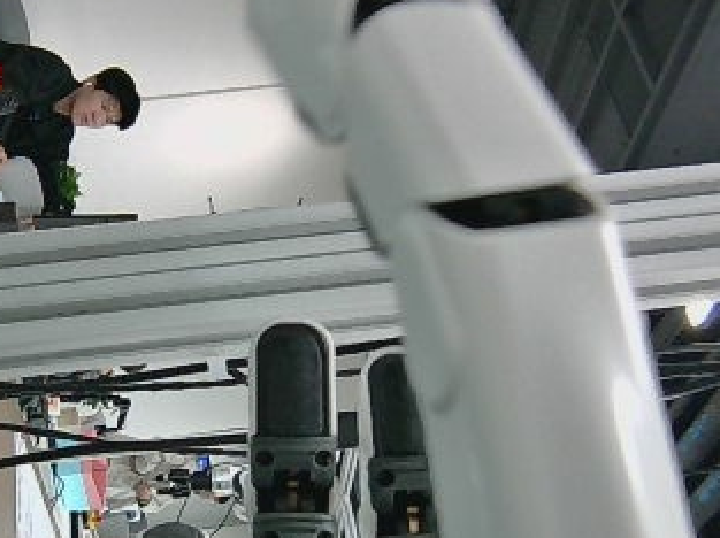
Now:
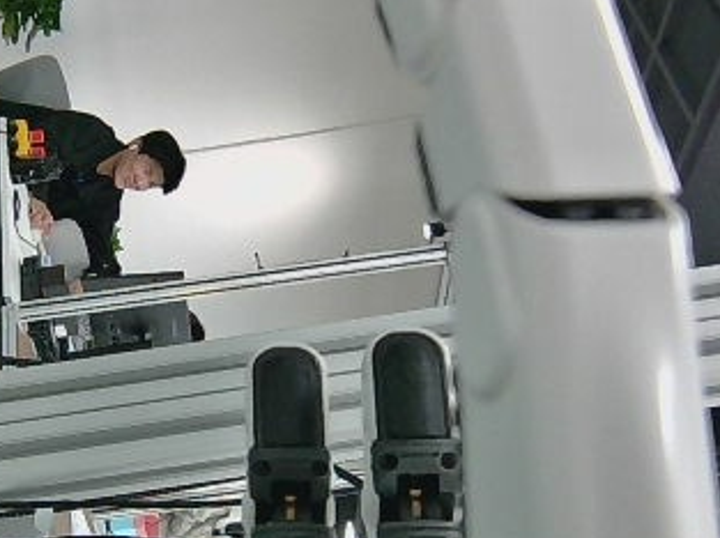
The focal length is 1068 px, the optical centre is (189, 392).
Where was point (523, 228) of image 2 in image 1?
moved
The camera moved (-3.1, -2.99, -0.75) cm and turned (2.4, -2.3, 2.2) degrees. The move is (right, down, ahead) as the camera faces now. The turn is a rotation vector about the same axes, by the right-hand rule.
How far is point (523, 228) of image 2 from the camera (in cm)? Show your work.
In image 1: it moved, so can't triangulate
Estimated depth: about 9.7 cm
